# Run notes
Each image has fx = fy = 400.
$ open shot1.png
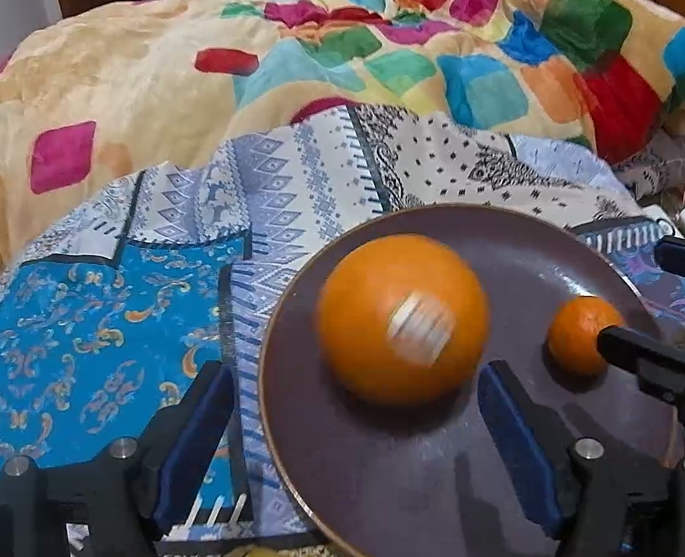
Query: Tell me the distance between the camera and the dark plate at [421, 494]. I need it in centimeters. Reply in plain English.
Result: Relative to the camera, the dark plate at [421, 494] sits at a depth of 14.1 centimeters.
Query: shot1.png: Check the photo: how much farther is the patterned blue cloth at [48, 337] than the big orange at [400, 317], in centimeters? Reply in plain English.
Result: The front-to-back separation from the big orange at [400, 317] back to the patterned blue cloth at [48, 337] is 5.3 centimeters.
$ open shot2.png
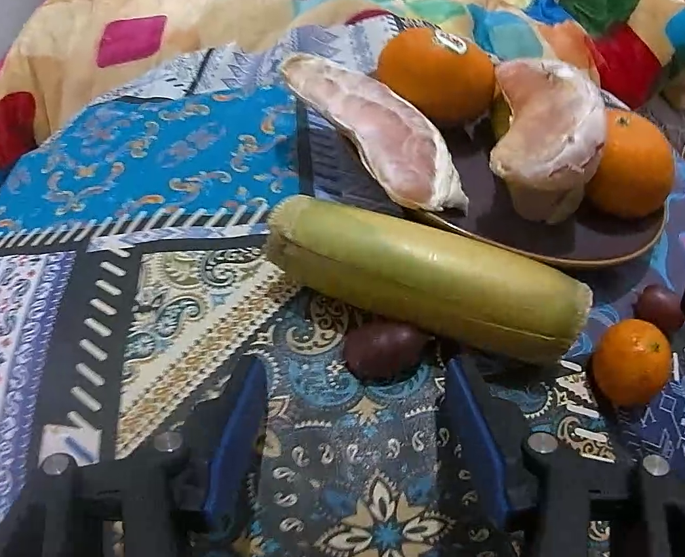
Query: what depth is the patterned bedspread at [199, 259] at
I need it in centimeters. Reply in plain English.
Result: The distance from the camera to the patterned bedspread at [199, 259] is 16.4 centimeters.
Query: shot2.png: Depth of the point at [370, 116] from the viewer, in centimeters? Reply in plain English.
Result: From the lens, the point at [370, 116] is about 16.7 centimeters away.
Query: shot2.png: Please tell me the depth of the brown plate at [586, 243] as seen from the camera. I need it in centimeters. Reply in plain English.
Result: The brown plate at [586, 243] is at a depth of 16.2 centimeters.
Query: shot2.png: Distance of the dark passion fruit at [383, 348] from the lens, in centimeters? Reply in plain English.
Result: The depth of the dark passion fruit at [383, 348] is 13.2 centimeters.
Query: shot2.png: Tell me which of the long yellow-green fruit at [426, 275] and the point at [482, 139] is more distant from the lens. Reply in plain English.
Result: Of the long yellow-green fruit at [426, 275] and the point at [482, 139], the camera is farther from the point at [482, 139].
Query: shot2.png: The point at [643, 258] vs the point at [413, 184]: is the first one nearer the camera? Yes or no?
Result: No
